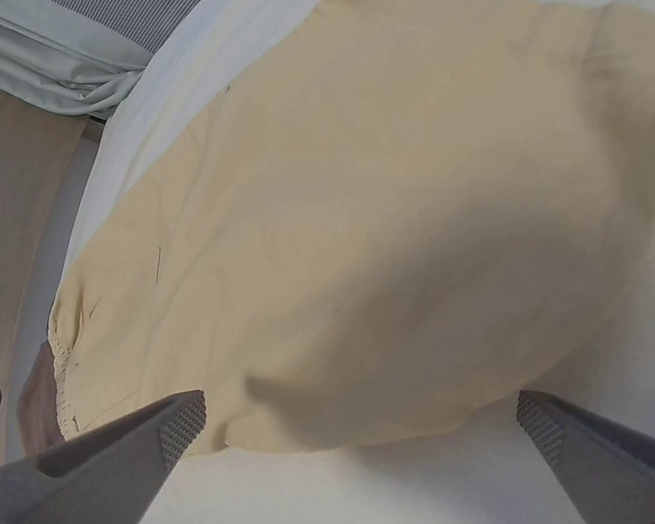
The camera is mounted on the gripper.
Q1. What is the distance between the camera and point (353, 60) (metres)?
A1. Maybe 0.168 metres.

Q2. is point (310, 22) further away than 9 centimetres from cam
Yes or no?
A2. Yes

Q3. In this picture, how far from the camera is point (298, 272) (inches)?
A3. Point (298, 272) sits about 5.3 inches away.

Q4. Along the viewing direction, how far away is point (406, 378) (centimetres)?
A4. The depth is 10.1 centimetres.

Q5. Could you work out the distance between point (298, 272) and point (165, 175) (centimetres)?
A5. About 18.8 centimetres, straight-line.

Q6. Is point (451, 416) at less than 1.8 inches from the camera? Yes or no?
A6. No

